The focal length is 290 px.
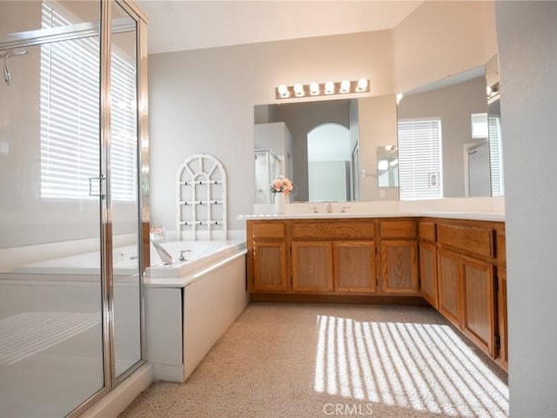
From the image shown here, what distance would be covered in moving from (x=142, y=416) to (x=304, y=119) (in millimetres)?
2861

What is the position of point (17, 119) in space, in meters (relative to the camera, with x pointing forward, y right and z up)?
(1.57, -1.41, 0.48)

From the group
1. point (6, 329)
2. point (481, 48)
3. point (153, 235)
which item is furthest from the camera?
point (153, 235)

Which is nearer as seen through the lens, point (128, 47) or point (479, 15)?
point (128, 47)

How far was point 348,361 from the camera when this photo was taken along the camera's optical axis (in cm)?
169

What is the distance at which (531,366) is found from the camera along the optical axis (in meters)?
0.54

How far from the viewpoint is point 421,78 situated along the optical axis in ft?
9.32

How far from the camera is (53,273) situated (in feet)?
5.25

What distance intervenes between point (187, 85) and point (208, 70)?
1.00 ft

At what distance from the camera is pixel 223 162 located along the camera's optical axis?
3.34 meters

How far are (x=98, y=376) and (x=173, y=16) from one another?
3073mm

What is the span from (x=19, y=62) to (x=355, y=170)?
2738 millimetres

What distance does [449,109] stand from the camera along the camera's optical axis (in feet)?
8.71

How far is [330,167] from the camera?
3152 millimetres

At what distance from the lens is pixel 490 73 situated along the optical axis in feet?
7.50

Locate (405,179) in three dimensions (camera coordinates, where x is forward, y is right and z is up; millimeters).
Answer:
(2992, 1303, 306)

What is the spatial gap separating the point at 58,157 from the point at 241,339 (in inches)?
63.4

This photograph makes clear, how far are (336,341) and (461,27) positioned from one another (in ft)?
9.05

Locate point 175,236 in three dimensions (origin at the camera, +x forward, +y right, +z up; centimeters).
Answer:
(338, -120, -32)

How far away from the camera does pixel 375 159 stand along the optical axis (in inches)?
121

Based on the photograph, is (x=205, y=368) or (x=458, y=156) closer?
(x=205, y=368)

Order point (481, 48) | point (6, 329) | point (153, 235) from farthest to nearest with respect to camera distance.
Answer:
point (153, 235) → point (481, 48) → point (6, 329)

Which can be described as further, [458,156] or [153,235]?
[153,235]
